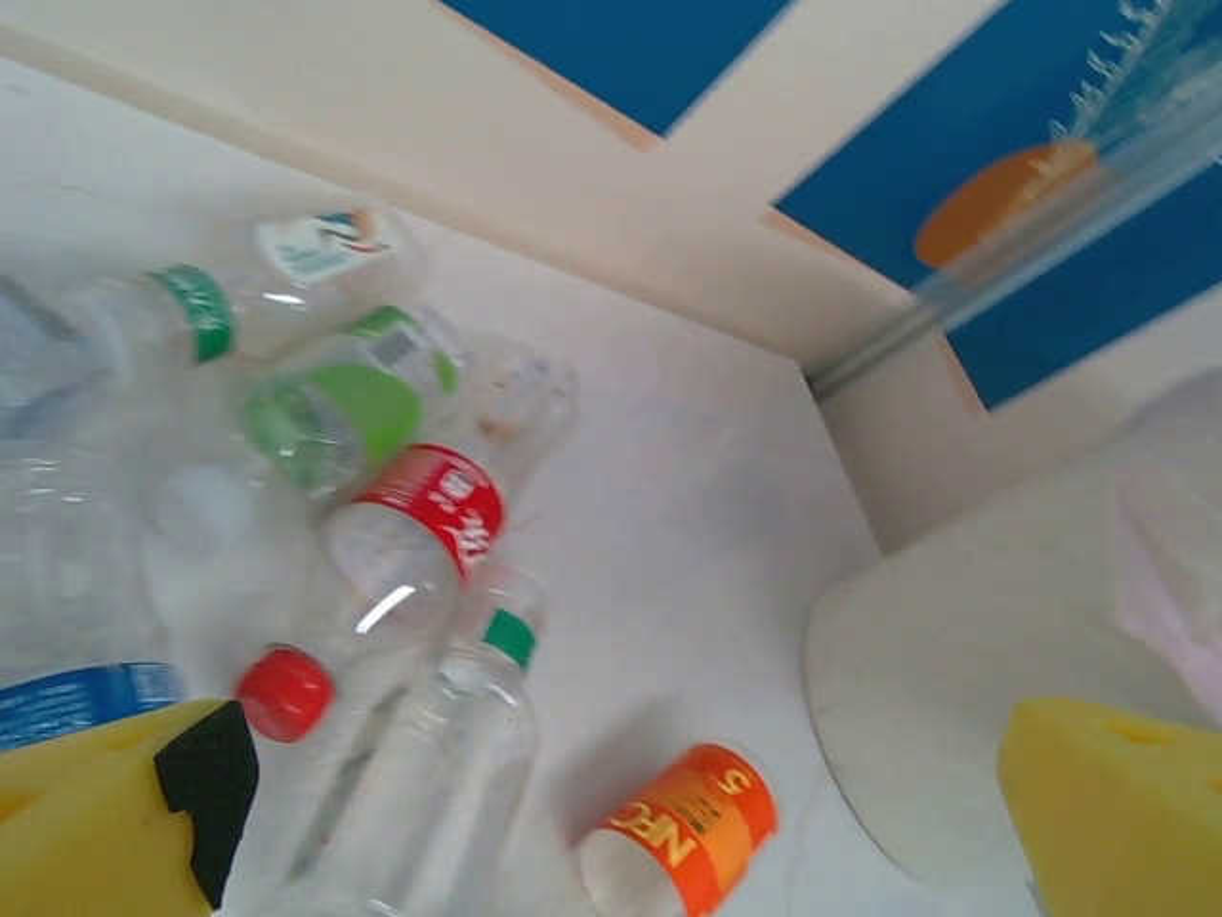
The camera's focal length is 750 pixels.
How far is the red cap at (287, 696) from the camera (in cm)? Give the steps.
True size ≈ 2.8 cm
Opposite edges: (254, 663), (314, 723)
Apparent size = sqrt((314 - 254)^2 + (723 - 663)^2) = 85 px
Depth = focal length * true size / apparent size = 750 * 2.8 / 85 = 24.7 cm
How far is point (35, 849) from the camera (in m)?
0.061
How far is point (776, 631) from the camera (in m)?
0.531
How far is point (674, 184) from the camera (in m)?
0.541
